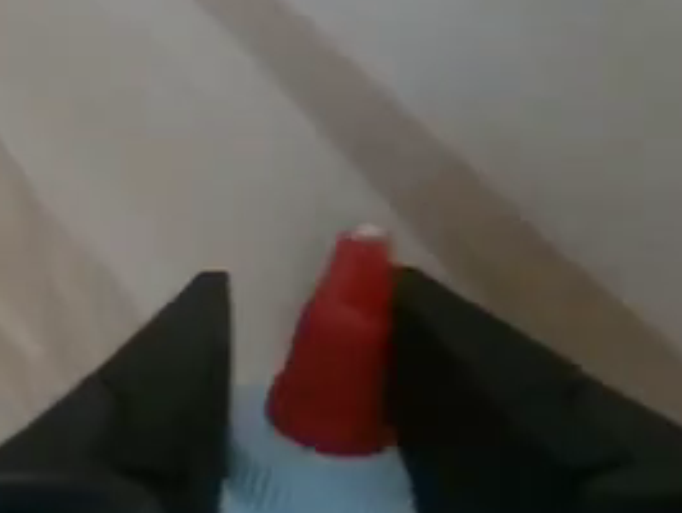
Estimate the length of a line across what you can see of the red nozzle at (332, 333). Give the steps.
Actual span: about 2.4 cm
Opposite edges: (331, 452), (334, 244)
Span in the image = sqrt((334 - 331)^2 + (452 - 244)^2) = 208 px
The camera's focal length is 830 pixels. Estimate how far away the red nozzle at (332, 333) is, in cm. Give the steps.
Depth = focal length * actual span / span in the image = 830 * 2.4 / 208 = 9.6 cm
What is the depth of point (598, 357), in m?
0.105
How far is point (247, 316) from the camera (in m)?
0.126
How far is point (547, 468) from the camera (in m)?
0.061
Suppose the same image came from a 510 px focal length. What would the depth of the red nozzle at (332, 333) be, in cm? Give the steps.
Depth = focal length * actual span / span in the image = 510 * 2.4 / 208 = 5.9 cm
